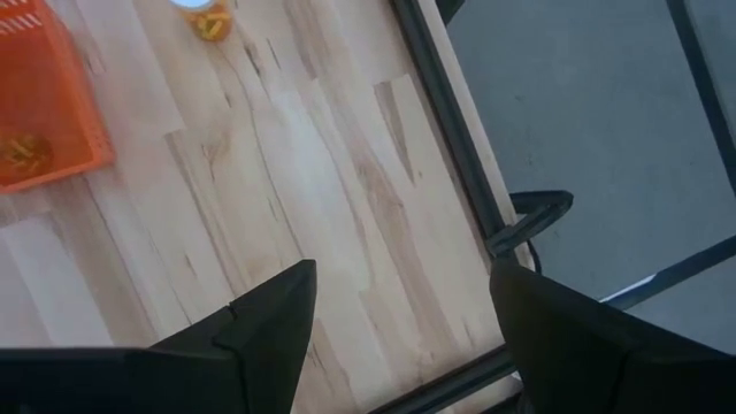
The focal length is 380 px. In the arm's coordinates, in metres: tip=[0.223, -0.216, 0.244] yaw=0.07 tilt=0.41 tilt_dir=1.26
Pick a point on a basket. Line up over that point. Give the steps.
Basket: at (54, 144)
Spot straight below the gripper: (338, 234)
Error right in the picture: about -0.249 m
Error up in the picture: about 0.080 m
Picture right, in the arm's axes = (cos(yaw), sin(yaw)) = (cos(0.07), sin(0.07)) = (0.998, 0.070)
Picture up, in the arm's axes = (-sin(yaw), cos(yaw)) = (-0.070, 0.998)
Move = error right * picture right + error up * picture up = -0.249 * (0.998, 0.070) + 0.080 * (-0.070, 0.998) = (-0.254, 0.062) m
Target = tip + move = (0.223, -0.216) + (-0.254, 0.062) = (-0.031, -0.154) m
Distance to move = sqrt((-0.254)^2 + 0.062^2) = 0.261 m
Lined up to begin with (within 0.02 m)? 0.261 >= 0.02, so no
